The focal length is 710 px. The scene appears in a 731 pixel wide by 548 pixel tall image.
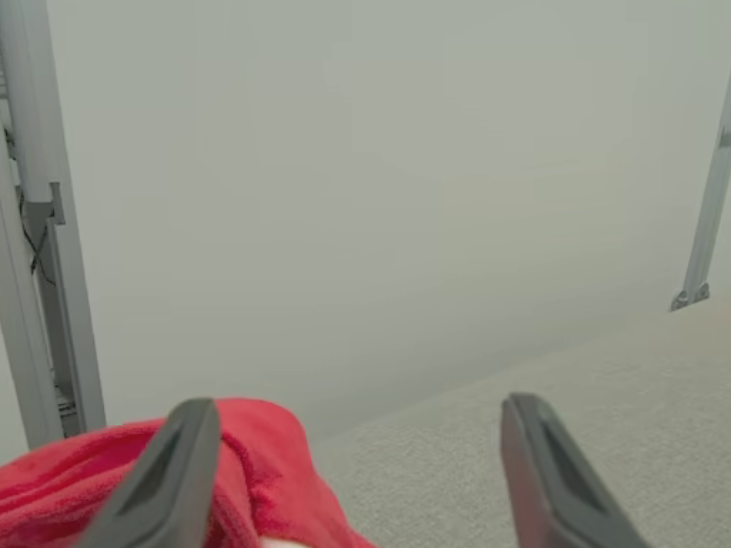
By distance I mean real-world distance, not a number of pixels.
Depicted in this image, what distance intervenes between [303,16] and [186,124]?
0.15 metres

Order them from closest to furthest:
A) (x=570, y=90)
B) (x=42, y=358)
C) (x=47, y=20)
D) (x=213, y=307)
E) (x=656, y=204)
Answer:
1. (x=47, y=20)
2. (x=42, y=358)
3. (x=213, y=307)
4. (x=570, y=90)
5. (x=656, y=204)

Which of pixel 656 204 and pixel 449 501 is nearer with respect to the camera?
pixel 449 501

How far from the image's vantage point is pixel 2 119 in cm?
53.3

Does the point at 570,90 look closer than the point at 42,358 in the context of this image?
No

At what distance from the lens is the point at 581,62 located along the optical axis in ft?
2.95

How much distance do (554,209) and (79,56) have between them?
628mm

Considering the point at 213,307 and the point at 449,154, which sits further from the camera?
the point at 449,154

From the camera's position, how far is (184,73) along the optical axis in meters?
0.61

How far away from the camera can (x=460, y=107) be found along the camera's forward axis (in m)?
0.80

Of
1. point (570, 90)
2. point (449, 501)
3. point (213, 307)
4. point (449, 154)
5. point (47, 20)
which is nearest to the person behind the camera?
point (449, 501)

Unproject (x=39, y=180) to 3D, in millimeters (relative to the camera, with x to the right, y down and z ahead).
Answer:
(-259, -73, 561)

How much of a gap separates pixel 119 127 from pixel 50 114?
0.05 meters

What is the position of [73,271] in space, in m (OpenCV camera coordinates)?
(-0.250, -0.001, 0.596)

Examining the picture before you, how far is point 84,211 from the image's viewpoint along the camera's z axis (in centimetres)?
58.8

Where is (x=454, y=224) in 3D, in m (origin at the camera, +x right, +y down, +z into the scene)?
(0.108, -0.057, 0.856)

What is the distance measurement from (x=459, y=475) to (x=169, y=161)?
39.8 centimetres

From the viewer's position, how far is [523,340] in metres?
0.95

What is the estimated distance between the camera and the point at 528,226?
938mm

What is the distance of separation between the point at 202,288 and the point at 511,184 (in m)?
0.42

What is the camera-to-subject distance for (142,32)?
57.9 cm

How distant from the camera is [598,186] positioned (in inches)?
39.68

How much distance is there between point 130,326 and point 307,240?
0.658 feet
